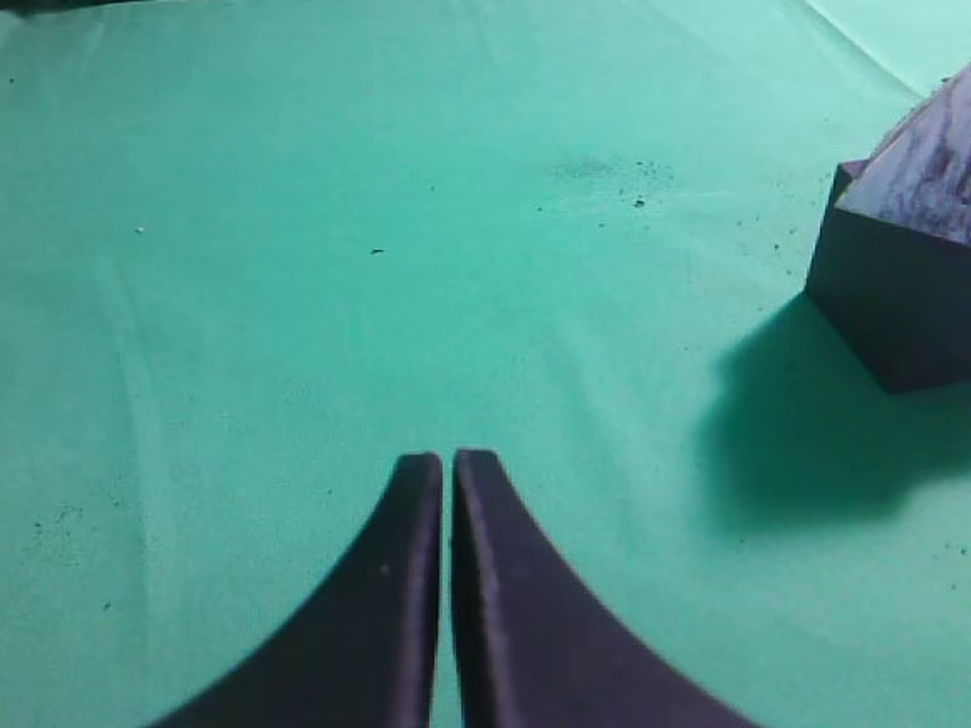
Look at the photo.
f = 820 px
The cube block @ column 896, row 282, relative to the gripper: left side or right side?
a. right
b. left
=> a
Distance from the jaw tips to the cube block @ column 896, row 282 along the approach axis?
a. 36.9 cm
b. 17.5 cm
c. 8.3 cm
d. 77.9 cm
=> b
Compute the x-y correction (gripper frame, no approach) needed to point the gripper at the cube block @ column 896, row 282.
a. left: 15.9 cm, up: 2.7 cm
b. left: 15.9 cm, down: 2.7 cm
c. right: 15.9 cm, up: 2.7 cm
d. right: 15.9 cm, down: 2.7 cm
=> d
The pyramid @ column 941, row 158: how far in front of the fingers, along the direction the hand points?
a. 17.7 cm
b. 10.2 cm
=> a
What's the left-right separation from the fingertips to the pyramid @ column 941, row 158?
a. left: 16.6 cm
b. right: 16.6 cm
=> b
